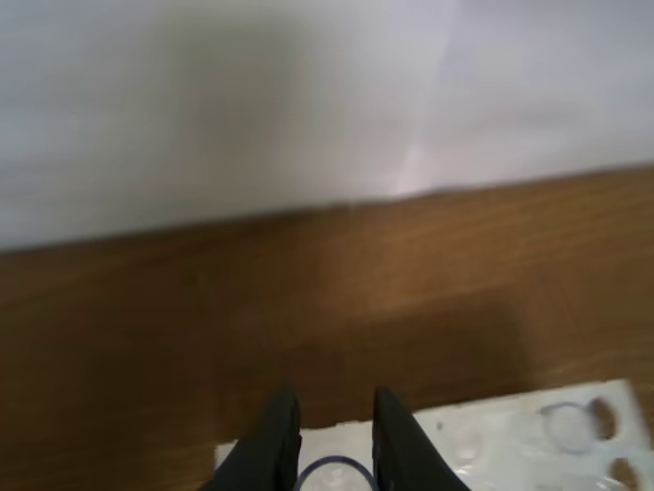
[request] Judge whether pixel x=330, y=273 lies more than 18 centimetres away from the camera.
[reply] yes
